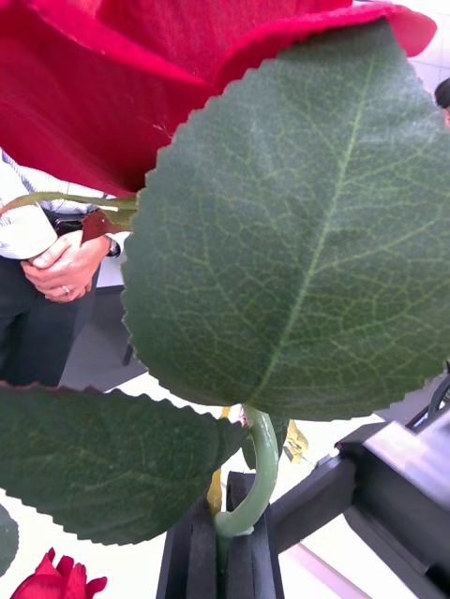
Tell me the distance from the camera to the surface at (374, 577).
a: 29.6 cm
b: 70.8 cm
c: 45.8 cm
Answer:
c
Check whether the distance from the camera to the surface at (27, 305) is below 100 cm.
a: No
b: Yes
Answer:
b
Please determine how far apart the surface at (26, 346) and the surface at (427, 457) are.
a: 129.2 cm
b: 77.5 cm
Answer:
b
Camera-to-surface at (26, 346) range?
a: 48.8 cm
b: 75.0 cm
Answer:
b
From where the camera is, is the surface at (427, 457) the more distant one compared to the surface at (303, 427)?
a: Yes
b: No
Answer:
b
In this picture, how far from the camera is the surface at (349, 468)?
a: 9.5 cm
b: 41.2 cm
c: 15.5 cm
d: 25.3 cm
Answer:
c
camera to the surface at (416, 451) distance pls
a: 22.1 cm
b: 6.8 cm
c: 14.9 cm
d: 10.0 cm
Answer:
c
